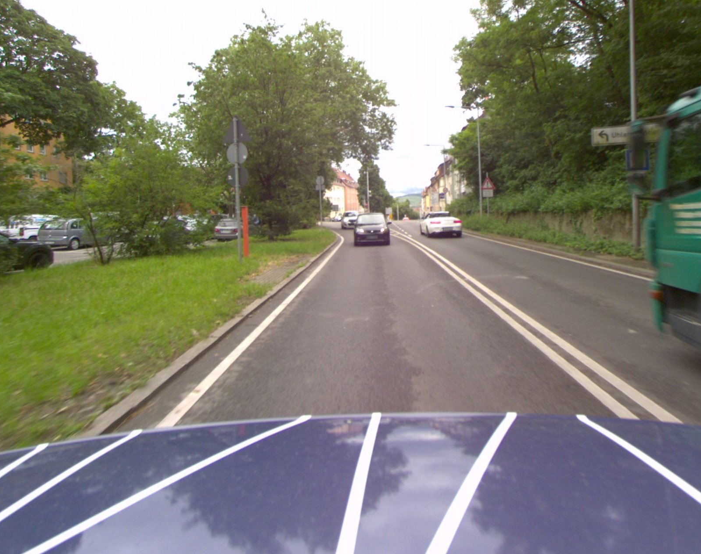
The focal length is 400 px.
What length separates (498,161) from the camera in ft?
89.9

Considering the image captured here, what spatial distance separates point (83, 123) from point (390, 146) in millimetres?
25023

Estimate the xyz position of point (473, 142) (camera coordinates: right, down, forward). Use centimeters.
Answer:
(910, -974, 2748)

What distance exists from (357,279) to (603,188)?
9.73 m

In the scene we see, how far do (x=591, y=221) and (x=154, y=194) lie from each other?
1472 cm

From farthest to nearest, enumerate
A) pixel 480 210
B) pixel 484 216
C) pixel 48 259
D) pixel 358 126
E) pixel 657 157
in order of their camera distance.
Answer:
pixel 358 126 → pixel 480 210 → pixel 484 216 → pixel 48 259 → pixel 657 157

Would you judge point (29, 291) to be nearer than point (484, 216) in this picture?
Yes

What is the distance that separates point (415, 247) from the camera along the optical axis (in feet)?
54.5

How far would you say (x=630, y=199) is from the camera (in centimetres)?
1122

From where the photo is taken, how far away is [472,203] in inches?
1240

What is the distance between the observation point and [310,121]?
62.5 feet

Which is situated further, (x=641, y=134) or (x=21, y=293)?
(x=641, y=134)

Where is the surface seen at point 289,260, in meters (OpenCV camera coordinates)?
(-1.92, -0.58, 13.22)

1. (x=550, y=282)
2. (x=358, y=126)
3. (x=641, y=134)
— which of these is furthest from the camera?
(x=358, y=126)

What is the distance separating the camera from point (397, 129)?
34128mm

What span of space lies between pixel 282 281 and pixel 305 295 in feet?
5.42

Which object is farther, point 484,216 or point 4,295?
point 484,216

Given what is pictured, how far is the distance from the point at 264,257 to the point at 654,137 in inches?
510

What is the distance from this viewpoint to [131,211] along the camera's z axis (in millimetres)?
12636

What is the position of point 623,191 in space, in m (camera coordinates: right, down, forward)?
(9.46, -2.92, 12.85)

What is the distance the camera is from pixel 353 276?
10225 millimetres

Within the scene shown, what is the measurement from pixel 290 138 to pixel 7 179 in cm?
1223

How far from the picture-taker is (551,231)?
49.2 ft
